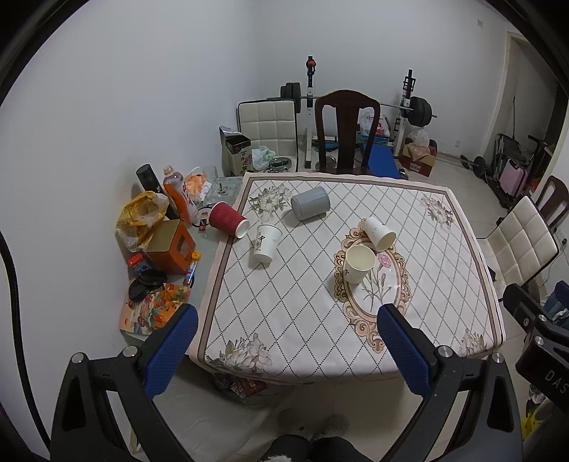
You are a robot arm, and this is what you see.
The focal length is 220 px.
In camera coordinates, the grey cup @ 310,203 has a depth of 646 millimetres.
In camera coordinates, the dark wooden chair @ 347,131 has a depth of 1238 millimetres.
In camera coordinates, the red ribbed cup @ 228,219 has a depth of 630 millimetres.
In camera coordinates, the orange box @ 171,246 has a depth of 520 millimetres.
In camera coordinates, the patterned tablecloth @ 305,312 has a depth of 512 millimetres.
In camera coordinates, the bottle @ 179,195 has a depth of 618 millimetres.
